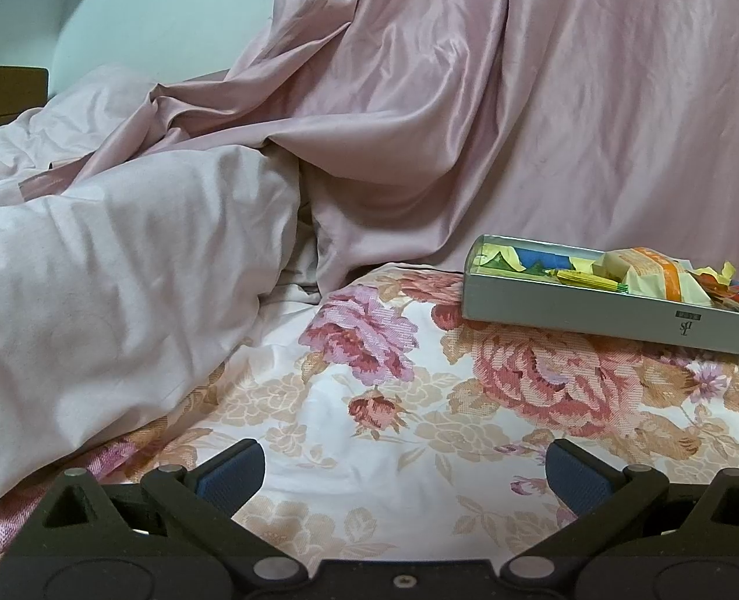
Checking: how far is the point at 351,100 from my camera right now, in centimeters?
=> 54.5 centimeters
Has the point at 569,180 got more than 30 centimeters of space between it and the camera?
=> Yes
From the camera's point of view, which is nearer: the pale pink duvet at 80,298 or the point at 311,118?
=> The pale pink duvet at 80,298
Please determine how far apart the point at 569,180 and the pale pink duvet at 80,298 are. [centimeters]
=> 63.4 centimeters
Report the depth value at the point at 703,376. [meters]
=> 0.285 meters
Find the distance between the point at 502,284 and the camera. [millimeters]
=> 313 millimeters
